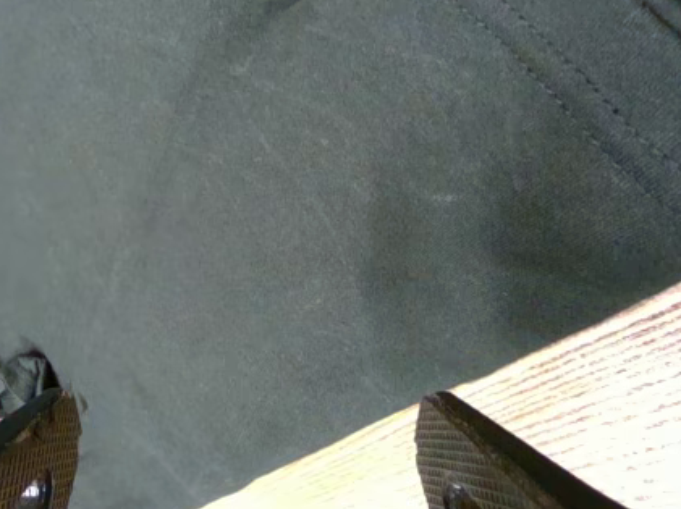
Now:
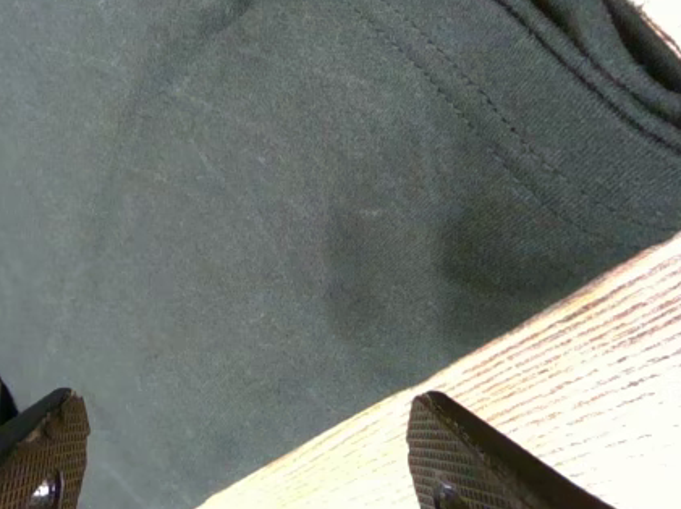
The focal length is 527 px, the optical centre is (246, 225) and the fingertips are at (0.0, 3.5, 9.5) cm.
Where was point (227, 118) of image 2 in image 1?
[289, 99]
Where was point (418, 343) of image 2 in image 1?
[487, 335]
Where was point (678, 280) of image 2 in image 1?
out of view
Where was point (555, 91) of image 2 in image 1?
[671, 69]
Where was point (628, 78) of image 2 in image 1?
out of view
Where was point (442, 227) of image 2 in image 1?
[525, 214]
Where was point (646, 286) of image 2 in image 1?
out of view
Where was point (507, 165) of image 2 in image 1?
[606, 150]
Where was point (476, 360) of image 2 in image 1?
[545, 356]
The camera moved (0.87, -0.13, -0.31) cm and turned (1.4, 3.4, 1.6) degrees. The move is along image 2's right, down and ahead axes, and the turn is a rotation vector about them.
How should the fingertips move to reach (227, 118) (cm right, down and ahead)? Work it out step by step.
Match in image 1: (289, 99)
Lens distortion: small
With the camera's turn undone = (289, 99) rotated by (-1.4, -3.4, -1.6) degrees = (254, 112)
Shift in x = 254 − 227 = 27 px
Pixels from centre = 254 − 246 = 8 px
Depth = (focal length × move right − pixels from centre × move ahead) / shift = (527 × 0.87 − 8 × (-0.31)) / 27 = (458.49 − (-2.48)) / 27 = 460.97 / 27 = 17.1 cm
Right of the camera = (x − centre x) × depth / focal length = (227 − 246) × 17.1 / 527 = -0.6 cm
Down from the camera = (y − centre y) × depth / focal length = (118 − 225) × 17.1 / 527 = -3.5 cm
Offset = (right, down, depth) − fingertips = (-0.6, -3.5, 17.1) − (0.0, 3.5, 9.5) = (-0.6, -7.0, 7.6) cm
Is that point where the fingertips would close? no
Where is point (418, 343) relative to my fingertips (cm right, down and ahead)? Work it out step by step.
Match in image 1: (487, 335)
Lens distortion: small
With the camera's turn undone = (487, 335) rotated by (-1.4, -3.4, -1.6) degrees = (454, 339)
Shift in x = 454 − 418 = 36 px
Pixels from centre = 454 − 246 = 208 px
Depth = (focal length × move right − pixels from centre × move ahead) / shift = (527 × 0.87 − 208 × (-0.31)) / 36 = (458.49 − (-64.48)) / 36 = 522.97 / 36 = 14.5 cm
Right of the camera = (x − centre x) × depth / focal length = (418 − 246) × 14.5 / 527 = 4.7 cm
Down from the camera = (y − centre y) × depth / focal length = (343 − 225) × 14.5 / 527 = 3.2 cm
Offset = (right, down, depth) − fingertips = (4.7, 3.2, 14.5) − (0.0, 3.5, 9.5) = (4.7, -0.3, 5.0) cm
Is that point where the fingertips would close? no
